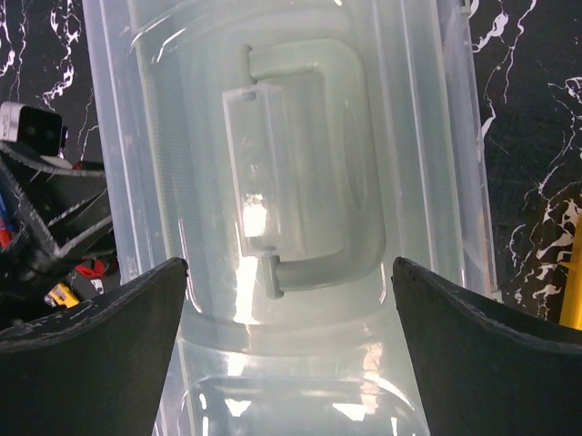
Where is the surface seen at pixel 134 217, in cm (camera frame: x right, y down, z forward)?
(-9.0, -0.2, 19.9)

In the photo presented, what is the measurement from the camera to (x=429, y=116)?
15.3cm

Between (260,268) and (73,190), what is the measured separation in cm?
17.0

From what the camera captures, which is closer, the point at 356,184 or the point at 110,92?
the point at 356,184

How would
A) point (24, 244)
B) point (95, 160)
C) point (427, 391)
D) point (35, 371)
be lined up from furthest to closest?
1. point (95, 160)
2. point (24, 244)
3. point (427, 391)
4. point (35, 371)

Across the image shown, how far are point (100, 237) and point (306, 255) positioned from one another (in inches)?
6.62

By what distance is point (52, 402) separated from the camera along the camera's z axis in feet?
0.22

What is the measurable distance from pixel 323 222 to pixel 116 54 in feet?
0.49

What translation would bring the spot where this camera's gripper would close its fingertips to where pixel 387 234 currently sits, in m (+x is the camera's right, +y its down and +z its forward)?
(0.045, -0.013, 0.015)

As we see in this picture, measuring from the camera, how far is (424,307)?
11.4 cm

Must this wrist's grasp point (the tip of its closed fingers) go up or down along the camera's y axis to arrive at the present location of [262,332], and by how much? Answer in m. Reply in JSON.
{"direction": "down", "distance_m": 0.039}

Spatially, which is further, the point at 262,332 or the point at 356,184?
the point at 262,332

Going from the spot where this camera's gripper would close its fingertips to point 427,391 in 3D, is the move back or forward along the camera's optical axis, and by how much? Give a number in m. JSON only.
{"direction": "back", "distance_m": 0.037}

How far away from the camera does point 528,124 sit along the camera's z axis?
31.9cm

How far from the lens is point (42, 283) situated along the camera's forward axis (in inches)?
12.50

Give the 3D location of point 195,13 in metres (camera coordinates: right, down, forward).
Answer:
(-0.049, -0.105, 0.177)

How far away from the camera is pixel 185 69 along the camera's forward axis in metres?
0.18

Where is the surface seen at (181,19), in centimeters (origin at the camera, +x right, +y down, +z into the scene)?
(-5.8, -10.4, 18.0)

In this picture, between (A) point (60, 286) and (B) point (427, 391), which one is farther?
(A) point (60, 286)

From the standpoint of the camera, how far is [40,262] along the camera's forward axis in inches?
11.95

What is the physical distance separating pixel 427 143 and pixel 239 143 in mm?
87

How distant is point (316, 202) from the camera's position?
0.16 meters

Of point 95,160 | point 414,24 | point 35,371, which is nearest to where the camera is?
point 35,371

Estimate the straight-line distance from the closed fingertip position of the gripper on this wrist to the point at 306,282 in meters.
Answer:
0.03

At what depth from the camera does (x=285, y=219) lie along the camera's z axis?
0.17 m

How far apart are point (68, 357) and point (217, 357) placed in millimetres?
132

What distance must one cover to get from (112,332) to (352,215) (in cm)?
10.7
